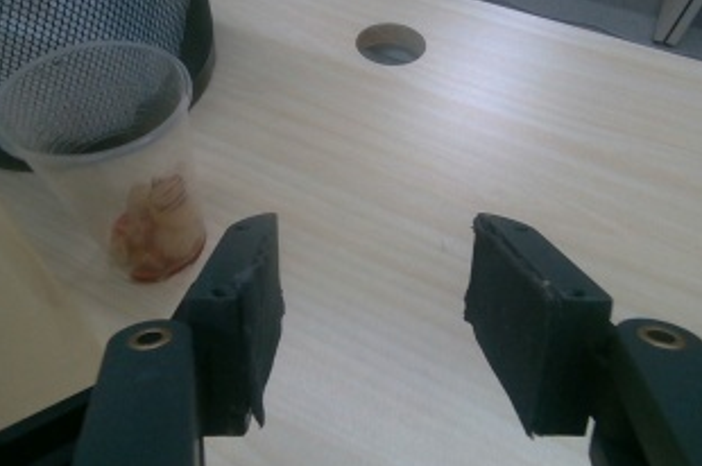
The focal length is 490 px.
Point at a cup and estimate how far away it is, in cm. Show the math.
Location: (91, 107)
Edge pixels: (45, 56), (203, 221)
Apparent size = sqrt((203 - 45)^2 + (221 - 56)^2) = 228 px
Real size ≈ 9.5 cm
Depth = focal length * real size / apparent size = 490 * 9.5 / 228 = 20.4 cm
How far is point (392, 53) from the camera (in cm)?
36.7
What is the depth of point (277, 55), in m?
0.344
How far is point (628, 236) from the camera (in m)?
0.261
